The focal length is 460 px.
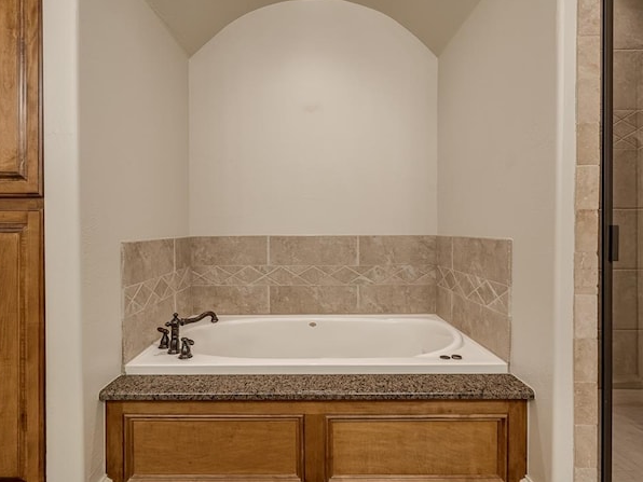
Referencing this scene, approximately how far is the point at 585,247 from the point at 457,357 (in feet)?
2.17

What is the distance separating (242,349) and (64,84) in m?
1.60

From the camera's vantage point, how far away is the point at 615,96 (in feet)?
4.99

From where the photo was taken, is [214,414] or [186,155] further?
[186,155]

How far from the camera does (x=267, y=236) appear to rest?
270cm

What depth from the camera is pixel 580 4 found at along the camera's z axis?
4.88 feet

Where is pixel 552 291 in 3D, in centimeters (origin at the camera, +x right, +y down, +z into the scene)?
(75, 16, 150)

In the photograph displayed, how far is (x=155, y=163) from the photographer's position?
2.15 metres

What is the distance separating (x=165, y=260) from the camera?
2256mm

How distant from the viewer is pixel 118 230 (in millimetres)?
1748

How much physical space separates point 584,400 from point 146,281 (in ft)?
5.71

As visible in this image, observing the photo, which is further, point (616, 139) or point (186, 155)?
point (186, 155)

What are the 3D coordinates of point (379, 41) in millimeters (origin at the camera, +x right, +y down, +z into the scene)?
(338, -1171, 2685)

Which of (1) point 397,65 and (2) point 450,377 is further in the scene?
(1) point 397,65

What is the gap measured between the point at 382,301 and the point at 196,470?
1.43m

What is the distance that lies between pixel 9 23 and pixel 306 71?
1.54 meters

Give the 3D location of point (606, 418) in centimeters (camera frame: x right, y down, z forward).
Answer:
(94, 59, 153)

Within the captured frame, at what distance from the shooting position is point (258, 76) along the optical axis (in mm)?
2674

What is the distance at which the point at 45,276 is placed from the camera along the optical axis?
1500 millimetres

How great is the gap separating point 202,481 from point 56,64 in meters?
1.51

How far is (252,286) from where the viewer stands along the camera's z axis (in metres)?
2.71
